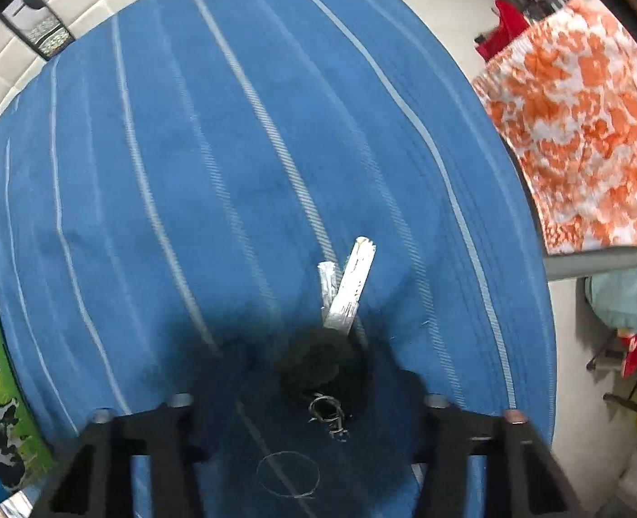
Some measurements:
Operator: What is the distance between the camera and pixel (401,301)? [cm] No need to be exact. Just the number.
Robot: 12
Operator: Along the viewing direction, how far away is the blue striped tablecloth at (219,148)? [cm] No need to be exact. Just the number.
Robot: 12
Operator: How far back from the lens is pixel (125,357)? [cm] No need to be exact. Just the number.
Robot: 11
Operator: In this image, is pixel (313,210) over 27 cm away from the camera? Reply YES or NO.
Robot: NO
